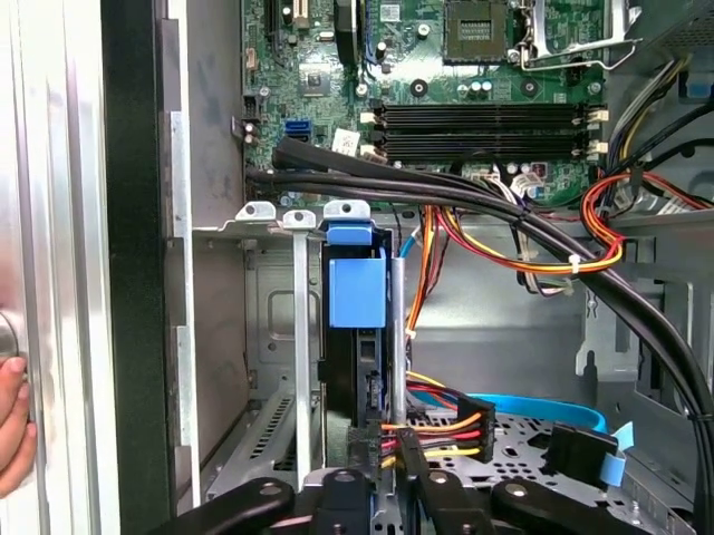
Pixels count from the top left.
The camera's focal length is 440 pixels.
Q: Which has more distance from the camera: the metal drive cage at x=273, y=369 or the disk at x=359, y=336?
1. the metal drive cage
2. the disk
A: 1.
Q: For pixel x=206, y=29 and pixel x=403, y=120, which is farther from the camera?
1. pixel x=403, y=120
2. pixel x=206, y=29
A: 1.
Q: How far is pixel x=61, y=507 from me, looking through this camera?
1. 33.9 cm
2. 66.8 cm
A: 1.
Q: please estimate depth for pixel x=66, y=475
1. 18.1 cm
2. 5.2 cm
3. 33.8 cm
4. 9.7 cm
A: 3.
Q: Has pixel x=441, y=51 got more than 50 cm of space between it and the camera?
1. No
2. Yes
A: 1.
